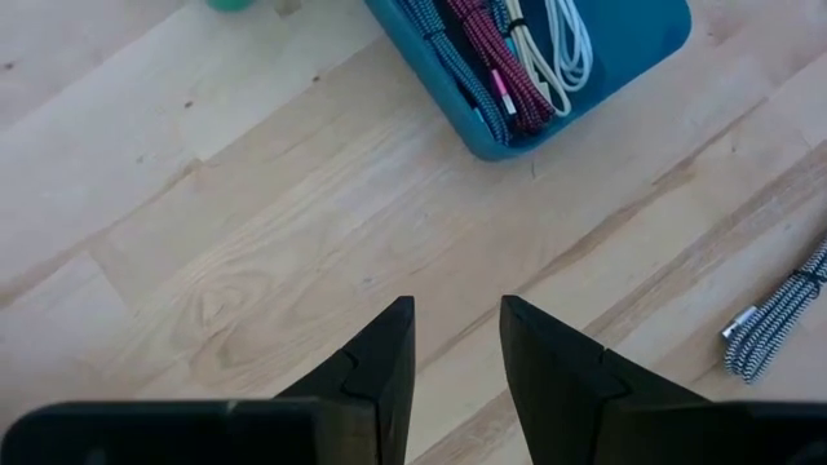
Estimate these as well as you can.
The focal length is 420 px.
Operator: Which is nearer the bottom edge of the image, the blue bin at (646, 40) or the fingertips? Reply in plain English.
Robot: The fingertips are nearer the bottom of the image than the blue bin at (646, 40).
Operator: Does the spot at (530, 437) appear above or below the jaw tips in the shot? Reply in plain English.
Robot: The spot at (530, 437) appears below the jaw tips in the shot.
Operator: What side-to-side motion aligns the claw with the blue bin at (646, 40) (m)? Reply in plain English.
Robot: In the left-right direction, the blue bin at (646, 40) is displaced from the claw by 0.122 m right.
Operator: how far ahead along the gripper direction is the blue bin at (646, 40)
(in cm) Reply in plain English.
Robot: The approach-axis offset between the TCP and the blue bin at (646, 40) is 16.8 cm.
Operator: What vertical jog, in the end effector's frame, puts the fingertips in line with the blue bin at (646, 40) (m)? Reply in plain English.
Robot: In the gripper frame, the vertical correction needed to align with the blue bin at (646, 40) is 0.080 m up.
